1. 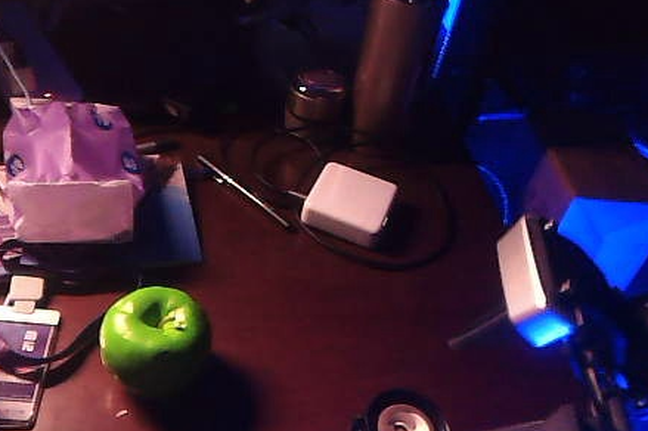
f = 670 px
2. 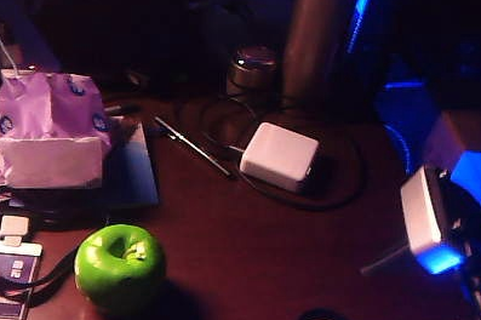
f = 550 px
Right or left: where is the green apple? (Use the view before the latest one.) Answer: left
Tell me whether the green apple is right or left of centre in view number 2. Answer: left
